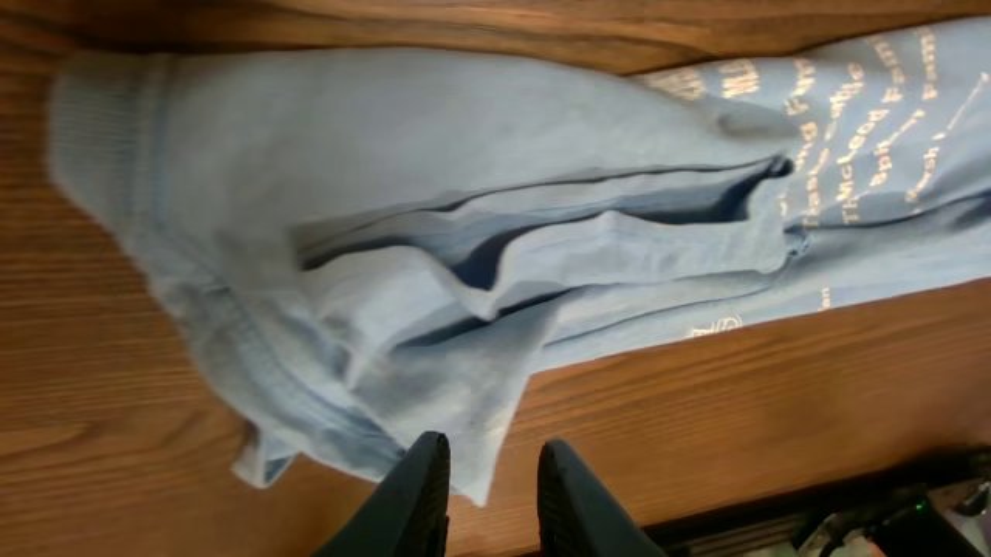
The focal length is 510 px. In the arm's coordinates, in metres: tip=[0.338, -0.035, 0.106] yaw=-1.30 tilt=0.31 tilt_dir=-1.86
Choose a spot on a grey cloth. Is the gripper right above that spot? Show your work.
Grey cloth: pixel (418, 225)
Where the gripper would land: (421, 221)
Error right in the picture ≈ -0.001 m
Error up in the picture ≈ -0.002 m
Picture right, in the arm's axes = (cos(yaw), sin(yaw)) = (cos(-1.30), sin(-1.30)) = (0.267, -0.964)
Picture up, in the arm's axes = (-sin(yaw), cos(yaw)) = (0.964, 0.267)
Move = error right * picture right + error up * picture up = -0.001 * (0.267, -0.964) + (-0.002) * (0.964, 0.267) = (-0.002, 0.000) m
Goal = tip + move = (0.338, -0.035) + (-0.002, 0.000) = (0.336, -0.035) m
Length of the move = sqrt((-0.002)^2 + 0.000^2) = 0.002 m
Lined up (within 0.02 m)? 0.002 < 0.02, so yes
